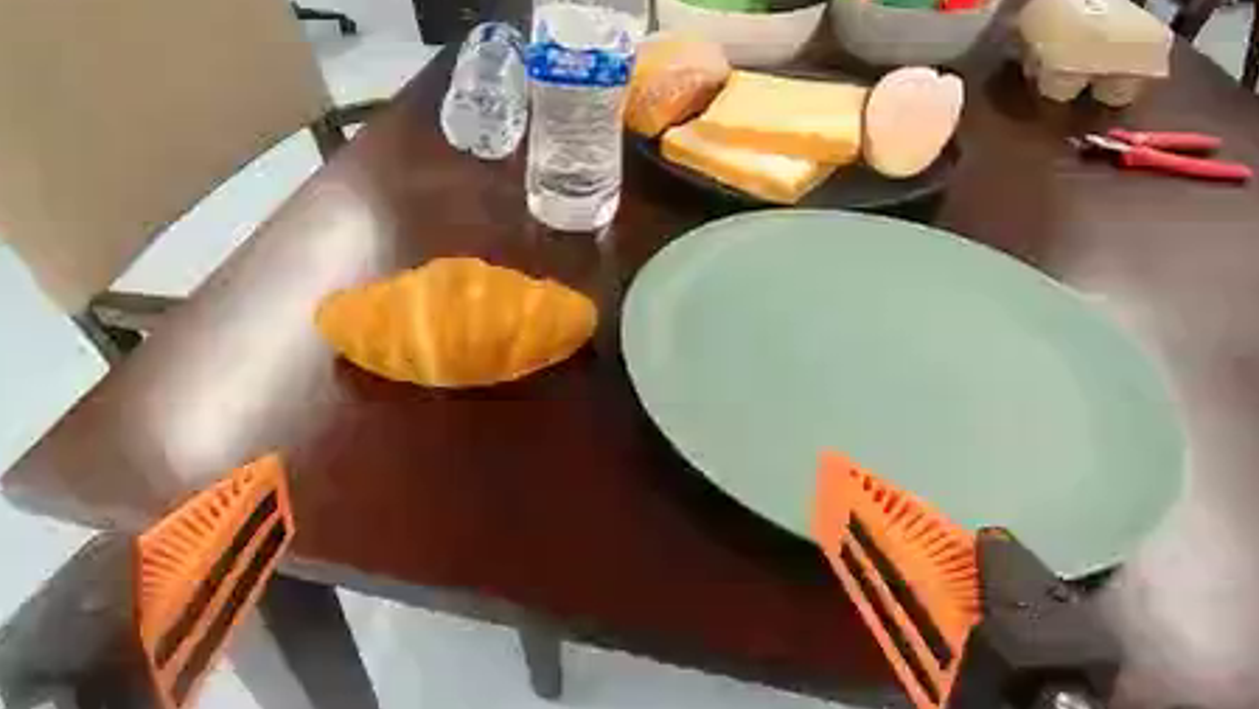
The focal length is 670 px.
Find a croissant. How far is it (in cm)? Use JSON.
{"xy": [452, 323], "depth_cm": 31.6}
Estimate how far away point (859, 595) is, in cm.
15.8
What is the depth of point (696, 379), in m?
0.322
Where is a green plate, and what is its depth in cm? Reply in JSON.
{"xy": [789, 337], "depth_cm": 35.2}
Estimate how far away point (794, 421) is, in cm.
30.7
